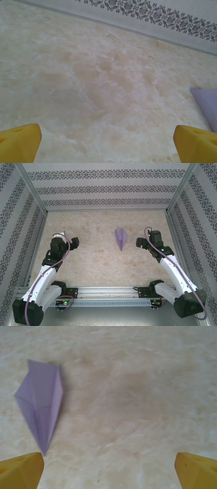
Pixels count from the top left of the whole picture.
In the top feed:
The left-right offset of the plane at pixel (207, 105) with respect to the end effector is 28 centimeters to the right.
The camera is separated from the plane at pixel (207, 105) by 37 centimeters.
